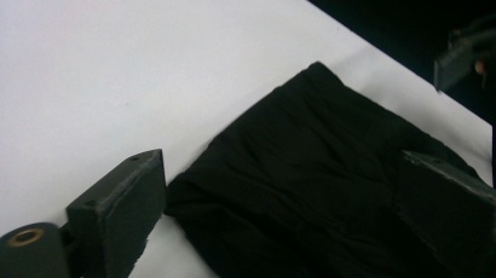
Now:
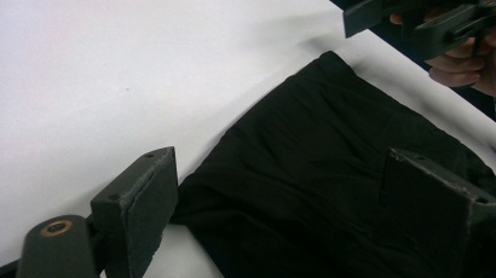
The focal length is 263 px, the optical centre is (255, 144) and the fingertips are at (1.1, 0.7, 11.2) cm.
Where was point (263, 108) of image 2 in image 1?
[250, 116]
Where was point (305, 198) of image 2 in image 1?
[280, 196]
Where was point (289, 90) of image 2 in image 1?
[275, 99]
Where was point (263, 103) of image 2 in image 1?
[249, 112]
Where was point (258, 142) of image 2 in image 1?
[242, 147]
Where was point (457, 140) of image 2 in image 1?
[441, 142]
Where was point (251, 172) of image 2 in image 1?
[235, 174]
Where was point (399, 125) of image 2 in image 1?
[382, 129]
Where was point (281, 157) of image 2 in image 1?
[265, 161]
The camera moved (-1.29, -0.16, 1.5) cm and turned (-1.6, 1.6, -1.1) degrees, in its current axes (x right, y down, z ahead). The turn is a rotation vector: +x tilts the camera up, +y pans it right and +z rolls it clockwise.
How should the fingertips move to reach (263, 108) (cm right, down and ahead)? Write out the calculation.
Match in image 1: (250, 116)
Lens distortion: small
Without the rotation = (250, 116) rotated by (1.6, -1.6, 1.1) degrees = (243, 108)
Disparity in x = 243 - 263 = -20 px
Pixels from centre = 243 - 255 = -12 px
Depth = (focal length * move right - pixels from centre * move ahead) / disparity = (263 * (-1.29) - (-12) * 1.5) / (-20) = (-339.27 - (-18)) / (-20) = -321.27 / (-20) = 16.1 cm
Right of the camera = (x - centre x) * depth / focal length = (263 - 255) * 16.1 / 263 = 0.5 cm
Down from the camera = (y - centre y) * depth / focal length = (108 - 144) * 16.1 / 263 = -2.2 cm
Offset = (right, down, depth) - fingertips = (0.5, -2.2, 16.1) - (1.1, 0.7, 11.2) = (-0.6, -2.9, 4.9) cm
Between the fingers? no
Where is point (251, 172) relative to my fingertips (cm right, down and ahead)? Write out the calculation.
Match in image 1: (235, 174)
Lens distortion: small
Without the rotation = (235, 174) rotated by (1.6, -1.6, 1.1) degrees = (227, 166)
Disparity in x = 227 - 251 = -24 px
Pixels from centre = 227 - 255 = -28 px
Depth = (focal length * move right - pixels from centre * move ahead) / disparity = (263 * (-1.29) - (-28) * 1.5) / (-24) = (-339.27 - (-42)) / (-24) = -297.27 / (-24) = 12.4 cm
Right of the camera = (x - centre x) * depth / focal length = (251 - 255) * 12.4 / 263 = -0.2 cm
Down from the camera = (y - centre y) * depth / focal length = (172 - 144) * 12.4 / 263 = 1.3 cm
Offset = (right, down, depth) - fingertips = (-0.2, 1.3, 12.4) - (1.1, 0.7, 11.2) = (-1.3, 0.6, 1.2) cm
Between the fingers? maybe
